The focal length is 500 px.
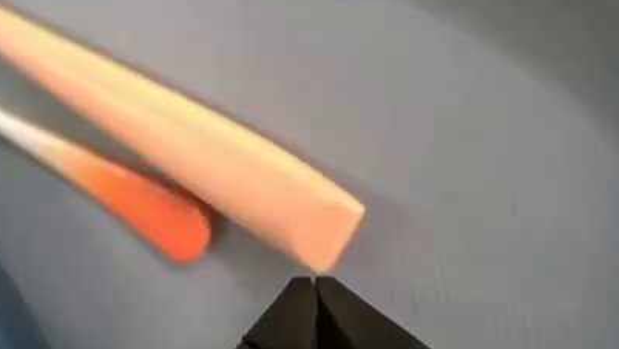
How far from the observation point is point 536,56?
0.107 m

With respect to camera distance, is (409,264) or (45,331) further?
(45,331)

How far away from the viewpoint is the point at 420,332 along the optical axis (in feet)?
0.380

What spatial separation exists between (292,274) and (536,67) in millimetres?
70

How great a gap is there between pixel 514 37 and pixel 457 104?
0.055 ft

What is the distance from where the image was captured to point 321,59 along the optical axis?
116 millimetres

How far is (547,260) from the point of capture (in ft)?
0.358

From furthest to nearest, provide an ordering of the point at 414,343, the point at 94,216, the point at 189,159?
the point at 94,216 → the point at 189,159 → the point at 414,343

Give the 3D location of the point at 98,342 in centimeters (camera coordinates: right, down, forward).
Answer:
(-6.0, 4.8, 13.4)

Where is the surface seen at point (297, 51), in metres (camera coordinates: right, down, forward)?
(-0.003, -0.028, 0.117)

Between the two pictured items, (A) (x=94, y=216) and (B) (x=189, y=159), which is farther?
(A) (x=94, y=216)

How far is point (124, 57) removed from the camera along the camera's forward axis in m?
0.126

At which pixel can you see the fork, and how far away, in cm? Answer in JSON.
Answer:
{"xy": [172, 133], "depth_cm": 11.0}

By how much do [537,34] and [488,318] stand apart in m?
0.061

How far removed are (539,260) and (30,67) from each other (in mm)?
127

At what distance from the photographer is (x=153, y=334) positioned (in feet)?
0.427

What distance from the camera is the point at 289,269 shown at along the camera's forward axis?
121mm

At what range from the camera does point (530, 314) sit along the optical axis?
0.111 metres
